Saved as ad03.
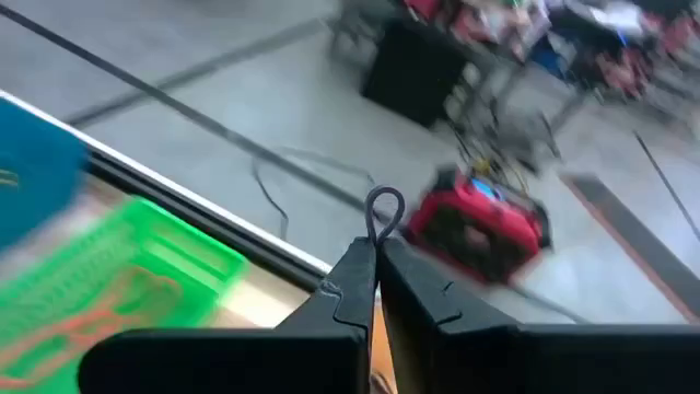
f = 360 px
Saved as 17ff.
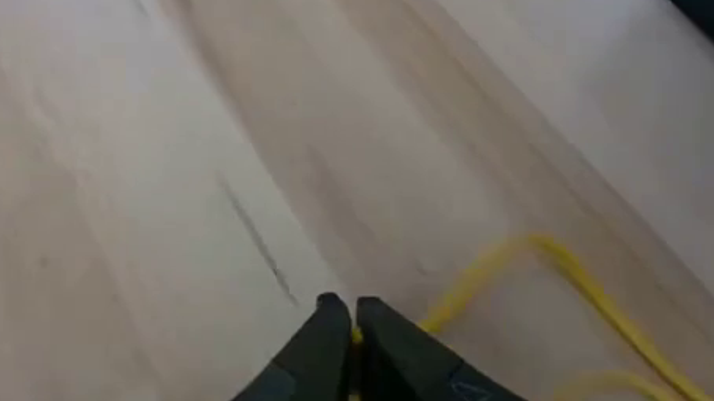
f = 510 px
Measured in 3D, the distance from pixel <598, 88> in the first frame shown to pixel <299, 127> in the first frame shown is 2.2 m.
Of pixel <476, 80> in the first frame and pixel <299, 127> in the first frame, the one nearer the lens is pixel <299, 127> in the first frame.
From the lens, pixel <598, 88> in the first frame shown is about 2.5 m away.
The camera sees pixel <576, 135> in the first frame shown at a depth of 3.4 m.
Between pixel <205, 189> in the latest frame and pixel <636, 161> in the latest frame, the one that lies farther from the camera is pixel <636, 161> in the latest frame.
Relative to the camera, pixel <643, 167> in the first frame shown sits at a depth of 3.4 m.
